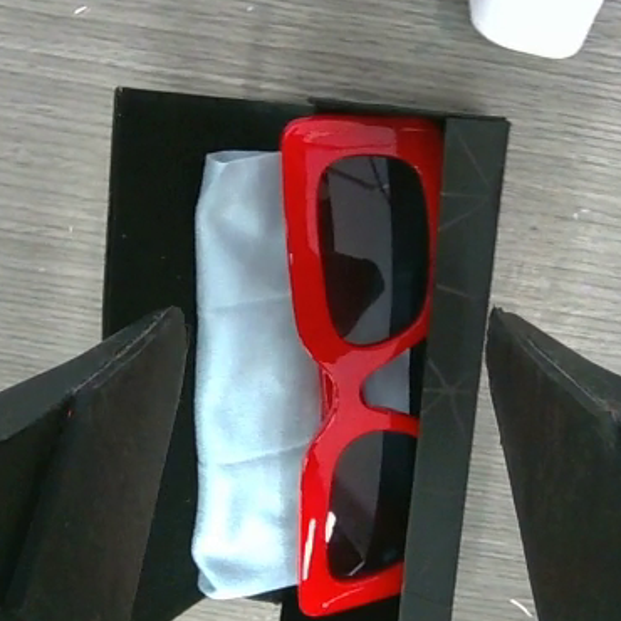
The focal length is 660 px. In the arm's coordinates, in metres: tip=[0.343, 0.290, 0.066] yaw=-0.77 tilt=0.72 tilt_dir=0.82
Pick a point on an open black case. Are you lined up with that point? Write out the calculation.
Open black case: at (153, 208)
Where the gripper would land if it went straight down: (336, 307)
Error right in the picture ≈ -0.042 m
Error up in the picture ≈ 0.026 m
Picture right, in the arm's axes = (cos(yaw), sin(yaw)) = (cos(-0.77), sin(-0.77)) = (0.718, -0.696)
Picture up, in the arm's axes = (-sin(yaw), cos(yaw)) = (0.696, 0.718)
Move = error right × picture right + error up × picture up = -0.042 × (0.718, -0.696) + 0.026 × (0.696, 0.718) = (-0.012, 0.048) m
New position = tip + move = (0.343, 0.290) + (-0.012, 0.048) = (0.331, 0.338) m
Distance to move = √((-0.012)² + 0.048²) = 0.049 m
Lined up (within 0.02 m)? 0.049 ≥ 0.02, so no
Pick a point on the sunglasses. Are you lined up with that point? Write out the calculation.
Sunglasses: at (365, 267)
Where the gripper would land if it went straight down: (336, 307)
Error right in the picture ≈ 0.008 m
Error up in the picture ≈ 0.010 m
Picture right, in the arm's axes = (cos(yaw), sin(yaw)) = (cos(-0.77), sin(-0.77)) = (0.718, -0.696)
Picture up, in the arm's axes = (-sin(yaw), cos(yaw)) = (0.696, 0.718)
Move = error right × picture right + error up × picture up = 0.008 × (0.718, -0.696) + 0.010 × (0.696, 0.718) = (0.013, 0.002) m
New position = tip + move = (0.343, 0.290) + (0.013, 0.002) = (0.356, 0.292) m
Distance to move = √(0.013² + 0.002²) = 0.013 m
Lined up (within 0.02 m)? 0.013 < 0.02, so yes
